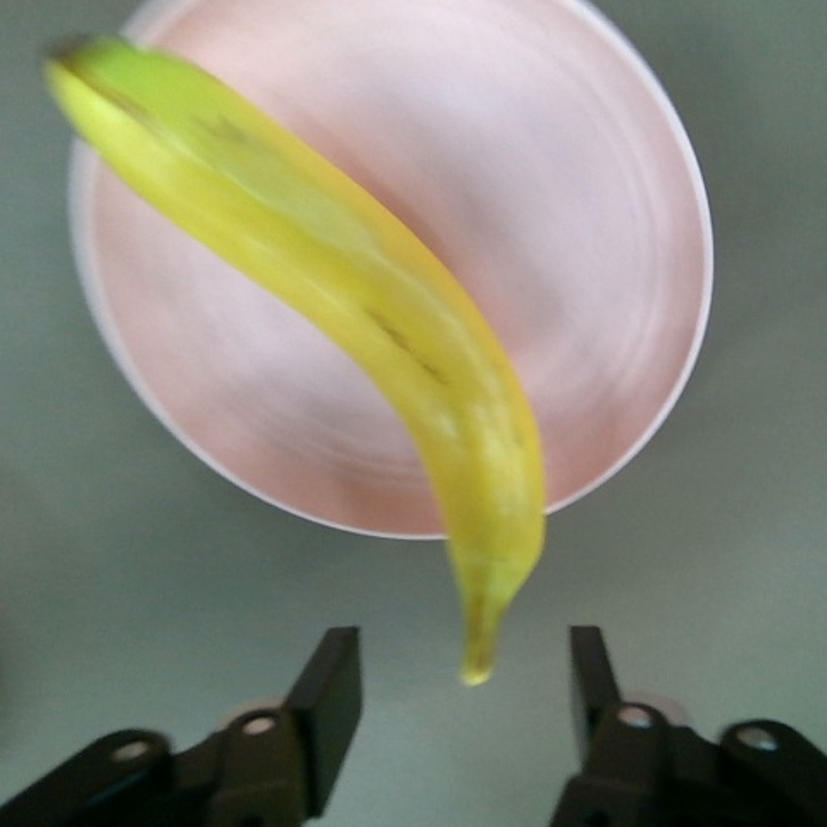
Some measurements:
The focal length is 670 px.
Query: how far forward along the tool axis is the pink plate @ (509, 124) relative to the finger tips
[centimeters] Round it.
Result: That'd be 6 cm.
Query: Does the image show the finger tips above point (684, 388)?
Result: No.
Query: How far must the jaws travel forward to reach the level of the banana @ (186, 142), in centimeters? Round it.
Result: Looks like 1 cm.
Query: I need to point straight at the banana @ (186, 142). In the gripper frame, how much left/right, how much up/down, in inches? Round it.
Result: The in-plane displacement from the gripper axis to the banana @ (186, 142) amounts to 3 in to the left and 5 in up.
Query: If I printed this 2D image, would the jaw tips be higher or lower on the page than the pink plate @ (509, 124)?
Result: The jaw tips are lower in the 2D image.
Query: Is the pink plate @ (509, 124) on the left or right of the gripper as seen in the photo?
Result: Going by the photo, right.
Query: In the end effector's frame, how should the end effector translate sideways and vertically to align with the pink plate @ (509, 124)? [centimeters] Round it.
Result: The gripper should go 1 cm to the right and 14 cm up.
